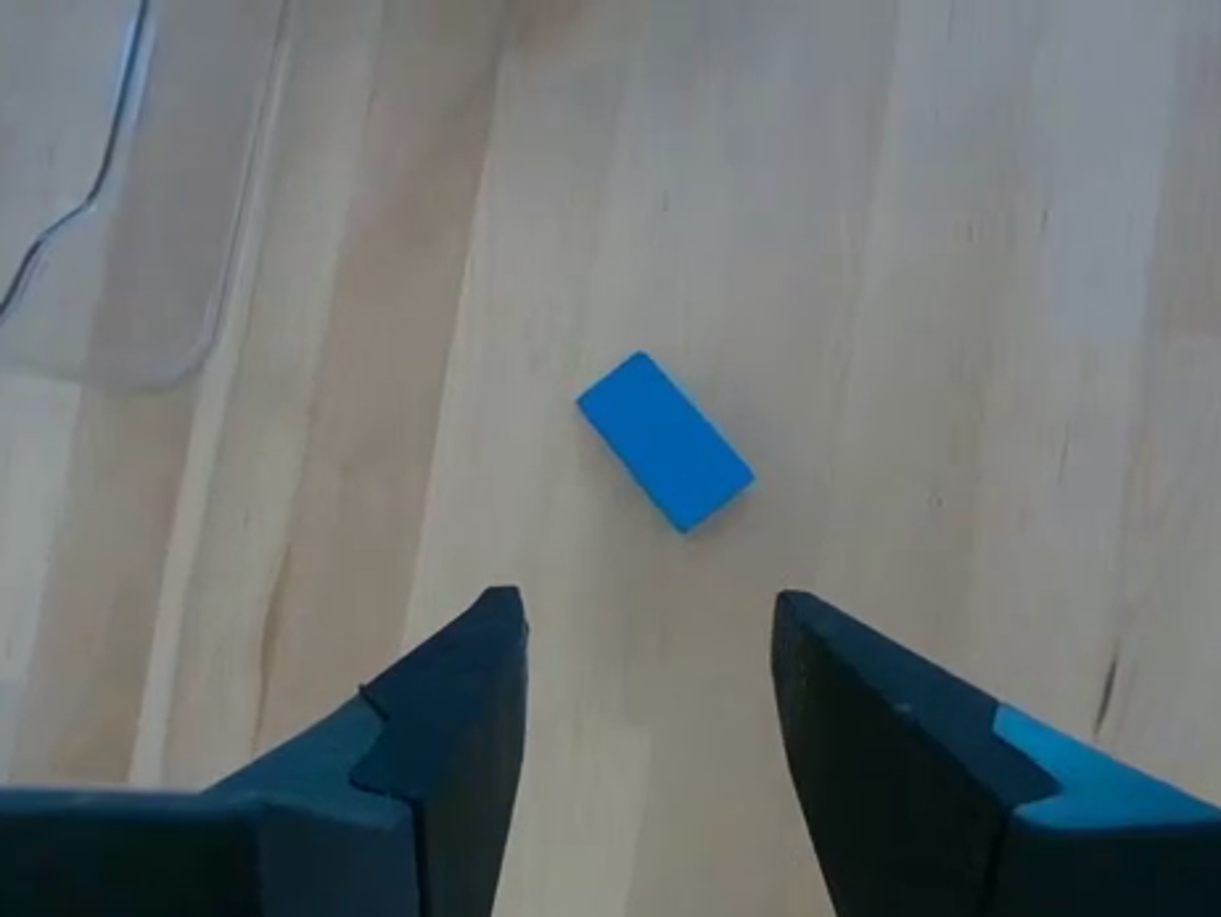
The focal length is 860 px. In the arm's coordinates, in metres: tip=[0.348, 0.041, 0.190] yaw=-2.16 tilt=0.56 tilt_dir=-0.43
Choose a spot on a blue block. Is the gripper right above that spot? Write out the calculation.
Blue block: at (691, 474)
Going straight down, the gripper lands at: (660, 649)
Gap right in the image ~ 0.012 m
Gap up in the image ~ 0.059 m
Image right, in the arm's axes = (cos(yaw), sin(yaw)) = (cos(-2.16), sin(-2.16)) = (-0.556, -0.831)
Image up, in the arm's axes = (-sin(yaw), cos(yaw)) = (0.831, -0.556)
Move = gap right * image right + gap up * image up = 0.012 * (-0.556, -0.831) + 0.059 * (0.831, -0.556) = (0.042, -0.043) m
Target = tip + move = (0.348, 0.041) + (0.042, -0.043) = (0.390, -0.002) m
Distance to move = sqrt(0.042**2 + (-0.043)**2) = 0.060 m
Lined up (within 0.02 m)? 0.060 >= 0.02, so no
